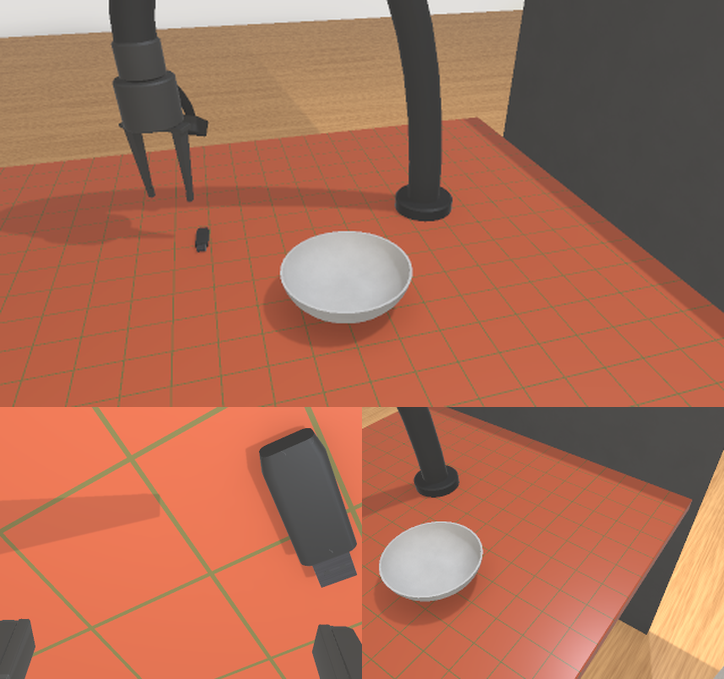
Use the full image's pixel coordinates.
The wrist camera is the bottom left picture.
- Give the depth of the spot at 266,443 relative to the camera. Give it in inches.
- around 5.4 in
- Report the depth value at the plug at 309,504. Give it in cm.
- around 13.9 cm
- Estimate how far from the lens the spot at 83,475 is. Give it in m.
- around 0.140 m
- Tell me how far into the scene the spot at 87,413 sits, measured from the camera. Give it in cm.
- around 13.0 cm
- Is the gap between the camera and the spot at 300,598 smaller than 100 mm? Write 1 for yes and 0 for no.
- 0
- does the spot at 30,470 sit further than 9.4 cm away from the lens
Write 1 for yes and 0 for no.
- 1
